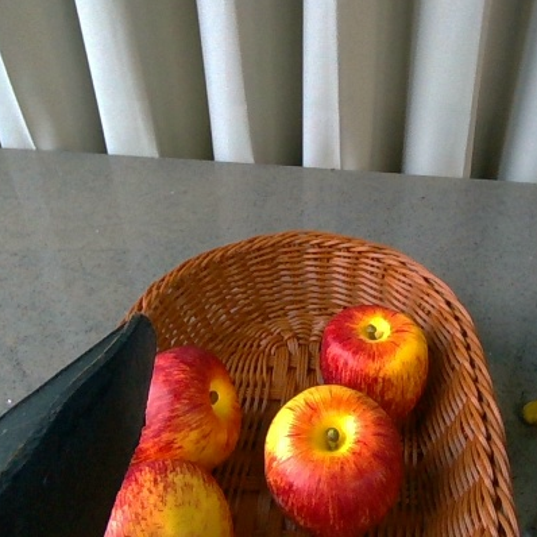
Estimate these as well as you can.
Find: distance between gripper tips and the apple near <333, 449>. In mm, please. Looks like 190 mm.
